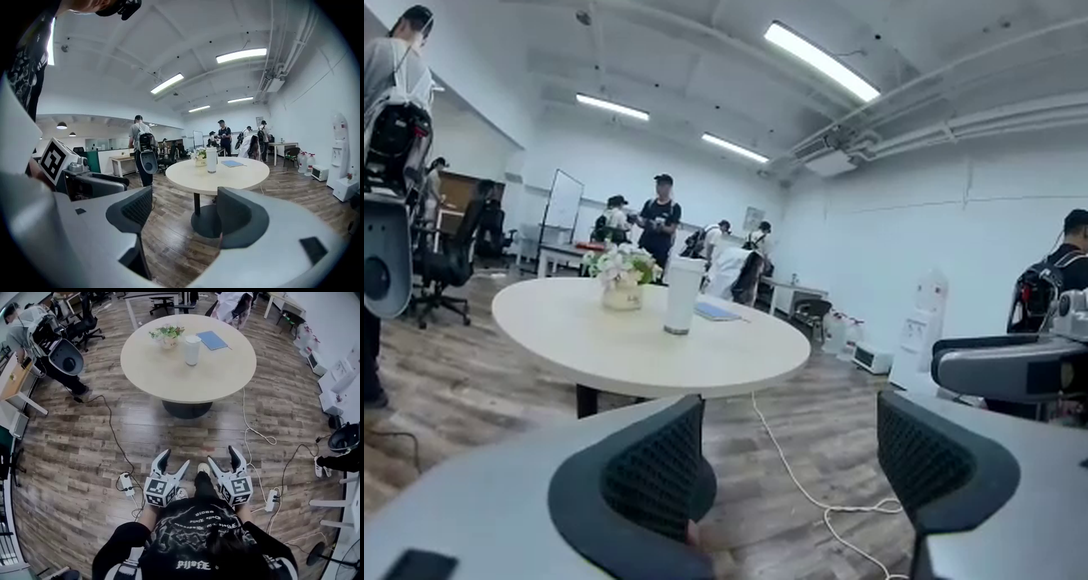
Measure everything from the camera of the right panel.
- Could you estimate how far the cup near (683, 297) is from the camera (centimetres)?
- Around 68.9 cm.
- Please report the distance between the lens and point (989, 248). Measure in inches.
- Its depth is about 66.8 in.
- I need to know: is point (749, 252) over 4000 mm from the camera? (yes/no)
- No.
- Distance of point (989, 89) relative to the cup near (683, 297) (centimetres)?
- The distance is about 379.7 cm.
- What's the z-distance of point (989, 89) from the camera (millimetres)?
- Somewhere near 1362 mm.
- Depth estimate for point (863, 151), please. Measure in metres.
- Roughly 3.013 m from the viewpoint.
